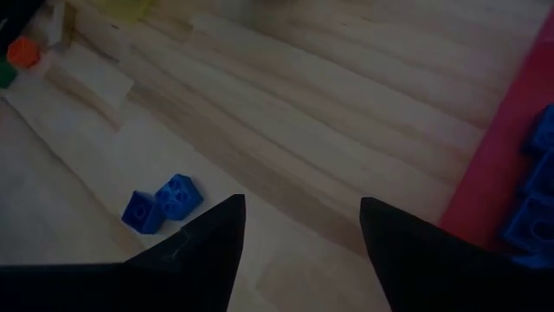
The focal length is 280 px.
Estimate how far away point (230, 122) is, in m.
0.289
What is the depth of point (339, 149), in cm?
24.5
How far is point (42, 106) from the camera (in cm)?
40.3
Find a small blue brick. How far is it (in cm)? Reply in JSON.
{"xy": [179, 198], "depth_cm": 26.3}
